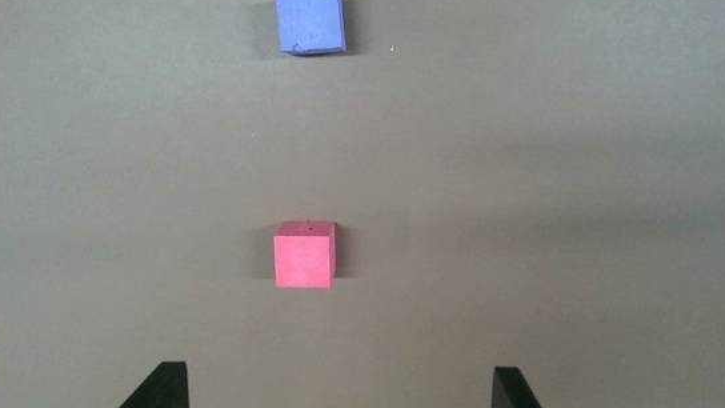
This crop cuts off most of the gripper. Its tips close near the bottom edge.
Prompt: Determine the vertical component, in the gripper camera image, of the purple-blue cube located at (311, 27)'s offset from the gripper's pointing line. (Unit: mm) No need to be exact. Leave out the unit. Use signs: + is up.
Response: +200

Prompt: Operator check: the purple-blue cube located at (311, 27) left or right of TCP?
Response: left

Prompt: Does the hand's line of travel pass the pinkish-red cube located at (305, 244) at a distance of 30 mm or less?
Response: Nope

Prompt: How far past the fingertips, in the pointing direction, is the purple-blue cube located at (311, 27) (mm)? No need to be exact. Leave out the unit.
Response: 358

